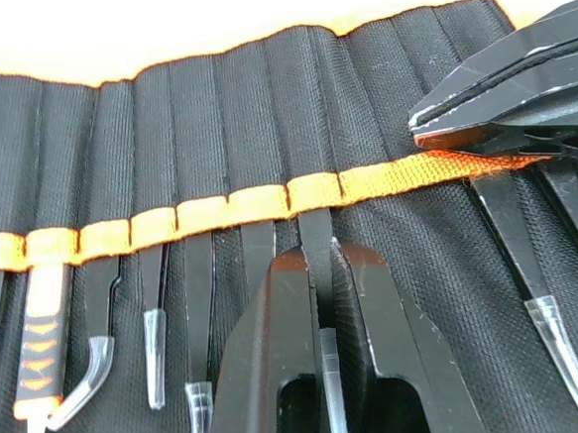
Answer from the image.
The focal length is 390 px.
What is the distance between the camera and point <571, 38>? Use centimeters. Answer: Its depth is about 8.7 centimeters.
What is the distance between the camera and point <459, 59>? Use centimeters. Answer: Its depth is about 12.2 centimeters.
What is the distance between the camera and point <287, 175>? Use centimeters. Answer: Its depth is about 11.0 centimeters.
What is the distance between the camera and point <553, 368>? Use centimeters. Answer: Its depth is about 8.7 centimeters.
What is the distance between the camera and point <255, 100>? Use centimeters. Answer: Its depth is about 12.4 centimeters.
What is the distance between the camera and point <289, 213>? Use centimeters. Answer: Its depth is about 10.5 centimeters.
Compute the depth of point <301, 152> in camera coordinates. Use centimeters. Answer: 11.2 centimeters from the camera.
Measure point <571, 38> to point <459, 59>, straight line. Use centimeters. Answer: Around 3.7 centimeters.
